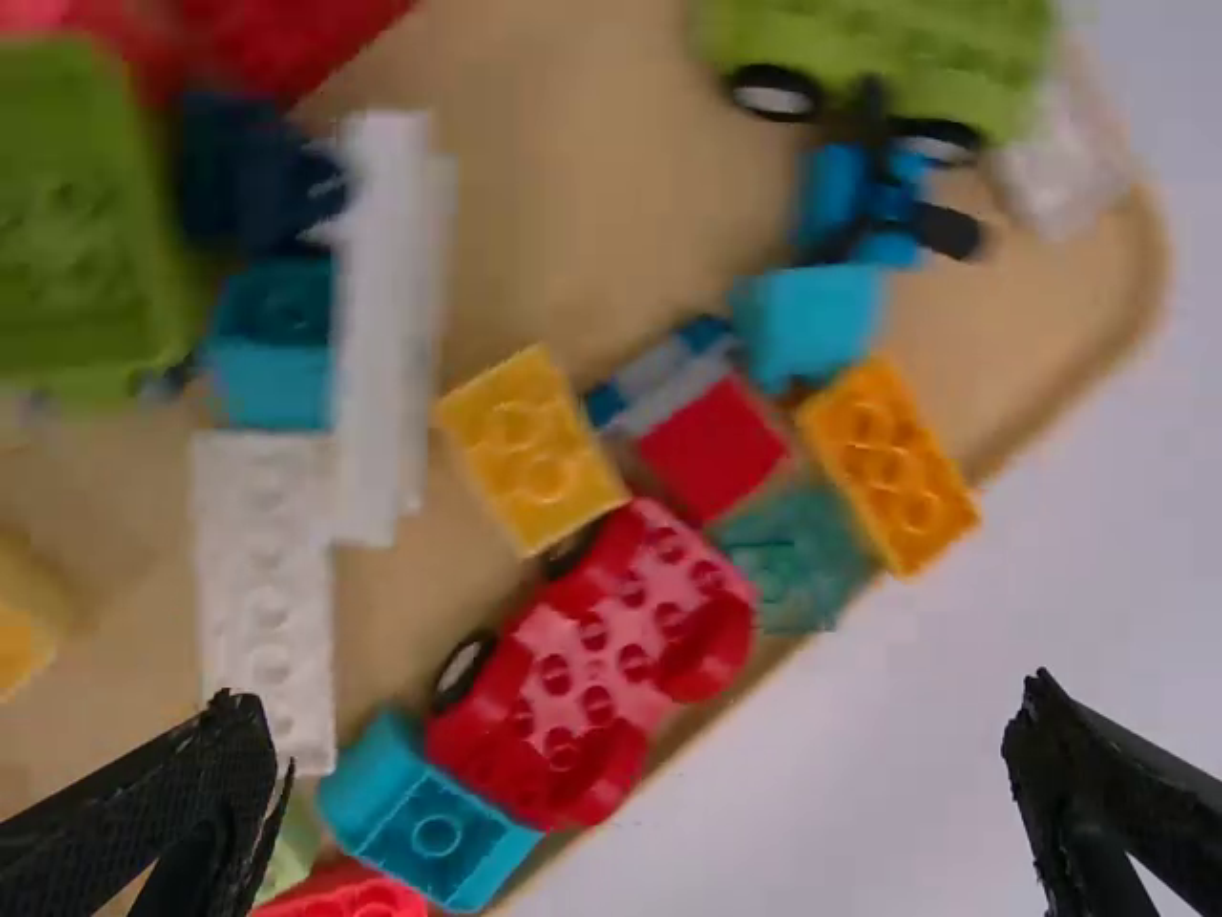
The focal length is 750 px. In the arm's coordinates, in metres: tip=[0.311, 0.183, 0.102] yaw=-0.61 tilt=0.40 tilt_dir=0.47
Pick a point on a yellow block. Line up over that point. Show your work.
Yellow block: pixel (531, 447)
Going straight down, the gripper lands at: (551, 551)
Gap right in the picture ≈ -0.005 m
Gap up in the picture ≈ 0.028 m
Picture right, in the arm's axes = (cos(yaw), sin(yaw)) = (cos(-0.61), sin(-0.61)) = (0.820, -0.573)
Picture up, in the arm's axes = (-sin(yaw), cos(yaw)) = (0.573, 0.820)
Move = gap right × picture right + gap up × picture up = -0.005 × (0.820, -0.573) + 0.028 × (0.573, 0.820) = (0.012, 0.026) m
Target = tip + move = (0.311, 0.183) + (0.012, 0.026) = (0.323, 0.209) m
Distance to move = √(0.012² + 0.026²) = 0.029 m
Lined up before moving (within 0.02 m)? 0.029 ≥ 0.02, so no
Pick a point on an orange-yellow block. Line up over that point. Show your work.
Orange-yellow block: pixel (890, 465)
Going straight down, the gripper lands at: (551, 551)
Gap right in the picture ≈ 0.101 m
Gap up in the picture ≈ 0.020 m
Picture right, in the arm's axes = (cos(yaw), sin(yaw)) = (cos(-0.61), sin(-0.61)) = (0.820, -0.573)
Picture up, in the arm's axes = (-sin(yaw), cos(yaw)) = (0.573, 0.820)
Move = gap right × picture right + gap up × picture up = 0.101 × (0.820, -0.573) + 0.020 × (0.573, 0.820) = (0.094, -0.041) m
Target = tip + move = (0.311, 0.183) + (0.094, -0.041) = (0.405, 0.142) m
Distance to move = √(0.094² + (-0.041)²) = 0.103 m
Lined up before moving (within 0.02 m)? 0.103 ≥ 0.02, so no
